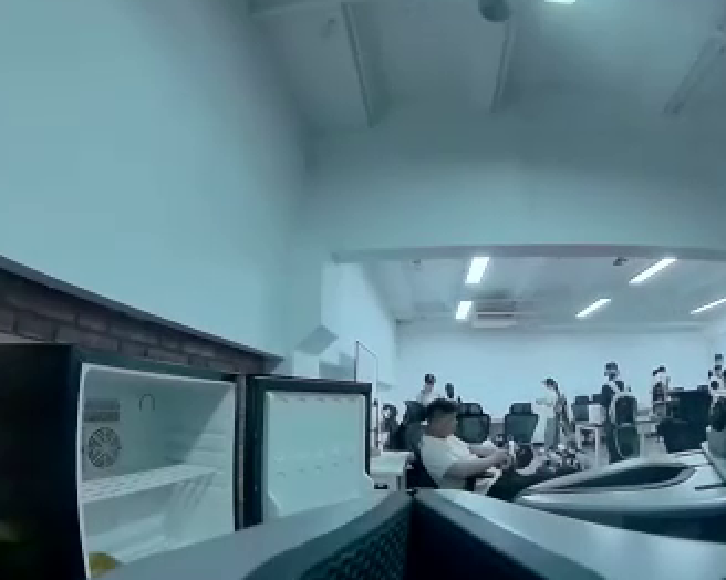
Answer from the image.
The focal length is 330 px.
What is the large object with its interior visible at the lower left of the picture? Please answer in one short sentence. It is an open refrigerator.
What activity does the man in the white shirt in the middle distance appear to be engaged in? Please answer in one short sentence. He appears to be sitting and looking down towards his hands.
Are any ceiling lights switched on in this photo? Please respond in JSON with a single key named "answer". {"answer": "yes"}
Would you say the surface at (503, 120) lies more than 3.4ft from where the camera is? yes
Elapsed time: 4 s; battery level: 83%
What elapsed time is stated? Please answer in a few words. 4 seconds
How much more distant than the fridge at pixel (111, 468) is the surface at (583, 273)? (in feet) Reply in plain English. By about 10.1ft.
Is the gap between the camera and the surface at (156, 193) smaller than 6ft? yes
